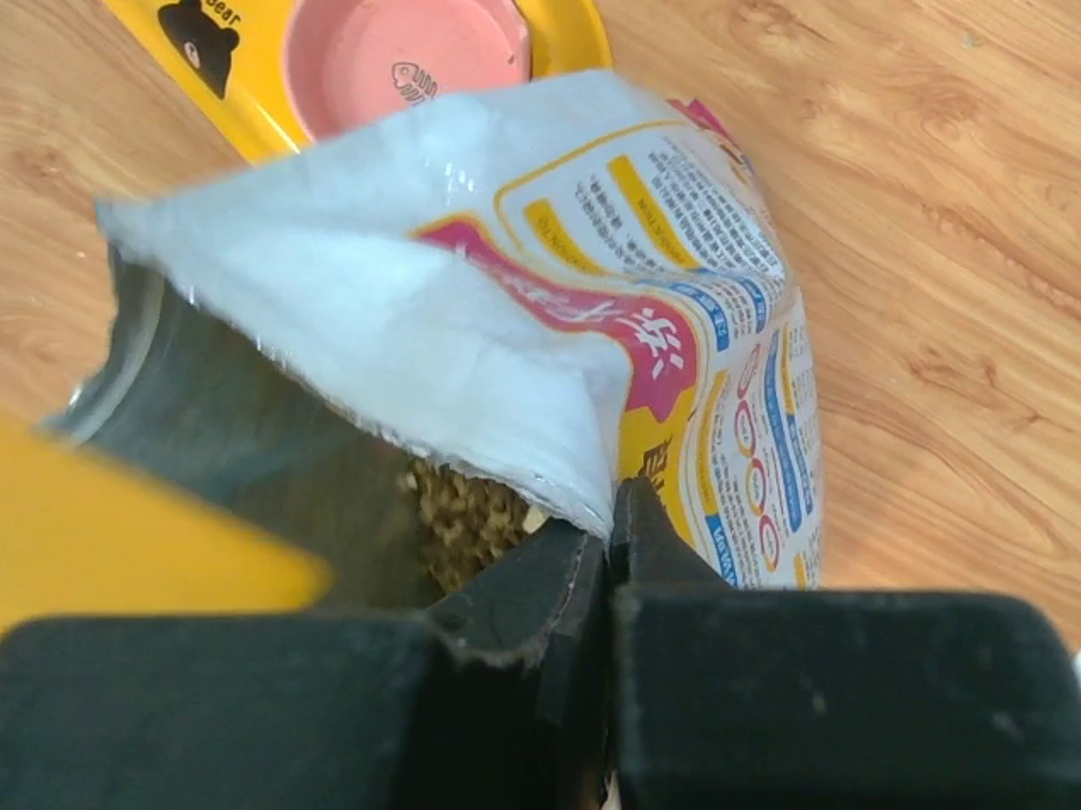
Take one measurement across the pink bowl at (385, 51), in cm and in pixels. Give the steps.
Real span ≈ 12.6 cm
Edge pixels: (283, 67), (528, 67)
Span in pixels = 528 - 283 = 245 px
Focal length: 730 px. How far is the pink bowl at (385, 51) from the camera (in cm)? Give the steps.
Distance = focal length · real span / span in pixels = 730 · 12.6 / 245 = 37.5 cm
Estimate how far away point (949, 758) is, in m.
0.030
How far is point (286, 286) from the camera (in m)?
0.140
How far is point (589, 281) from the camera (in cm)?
17.9
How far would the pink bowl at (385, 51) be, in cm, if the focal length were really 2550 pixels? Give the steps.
Distance = focal length · real span / span in pixels = 2550 · 12.6 / 245 = 131.1 cm
